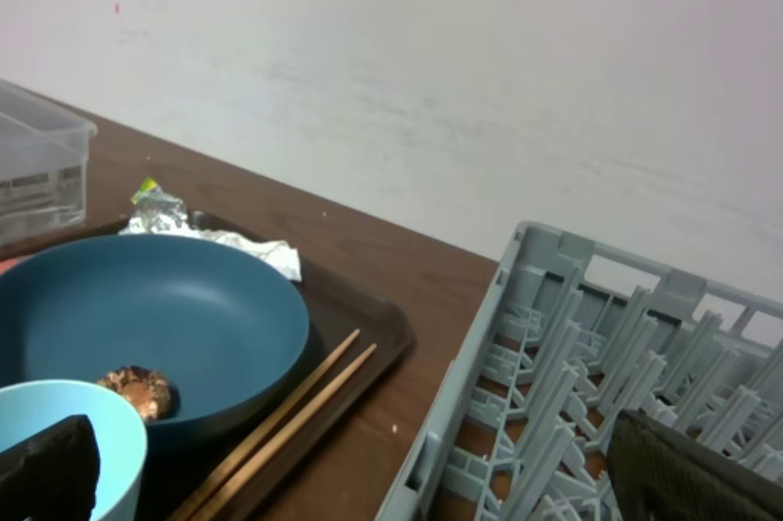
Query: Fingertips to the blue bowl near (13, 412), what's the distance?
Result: ~17.6 cm.
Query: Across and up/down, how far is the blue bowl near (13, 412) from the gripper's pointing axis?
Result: 13.9 cm left; 6.3 cm down.
